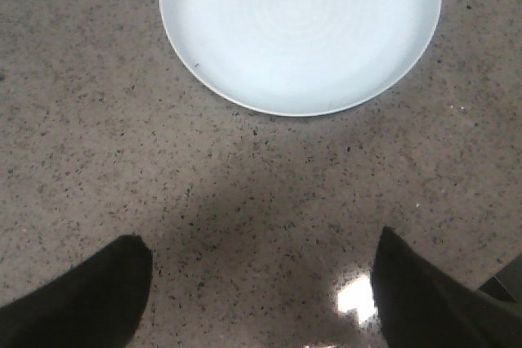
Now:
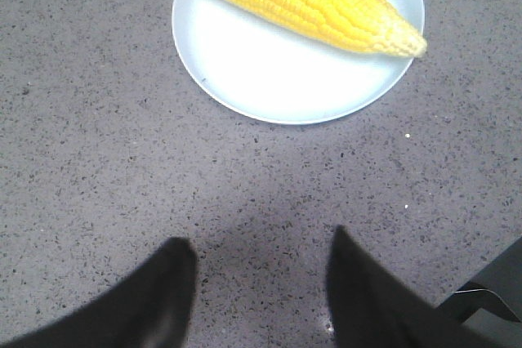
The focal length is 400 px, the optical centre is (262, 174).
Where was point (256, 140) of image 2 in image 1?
[255, 133]
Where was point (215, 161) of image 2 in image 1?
[210, 155]
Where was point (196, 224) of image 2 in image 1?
[191, 223]
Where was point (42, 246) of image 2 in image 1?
[25, 247]
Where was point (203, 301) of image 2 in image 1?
[200, 306]
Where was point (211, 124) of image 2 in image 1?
[205, 115]
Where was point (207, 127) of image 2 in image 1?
[202, 118]
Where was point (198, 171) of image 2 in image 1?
[192, 167]
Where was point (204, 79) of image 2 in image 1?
[197, 64]
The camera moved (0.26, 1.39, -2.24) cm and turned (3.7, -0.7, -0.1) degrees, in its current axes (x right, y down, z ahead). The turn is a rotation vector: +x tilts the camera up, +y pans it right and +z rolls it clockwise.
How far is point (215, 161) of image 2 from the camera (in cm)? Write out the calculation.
In image 1: (210, 155)
Lens distortion: small
With the camera's turn undone = (210, 155) rotated by (-3.7, 0.7, 0.1) degrees = (215, 181)
Disparity in y = 181 - 161 = 20 px
Pixels from centre = 181 - 174 = 7 px
Depth = (focal length × move down - pixels from centre × move ahead) / disparity = (400 × 1.39 - 7 × (-2.24)) / 20 = (556 - (-15.68)) / 20 = 571.68 / 20 = 28.6 cm
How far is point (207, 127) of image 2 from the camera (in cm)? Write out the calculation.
In image 1: (202, 118)
Lens distortion: small
With the camera's turn undone = (202, 118) rotated by (-3.7, 0.7, 0.1) degrees = (207, 144)
Disparity in y = 144 - 127 = 17 px
Pixels from centre = 144 - 174 = -30 px
Depth = (focal length × move down - pixels from centre × move ahead) / disparity = (400 × 1.39 - (-30) × (-2.24)) / 17 = (556 - 67.2) / 17 = 488.8 / 17 = 28.8 cm
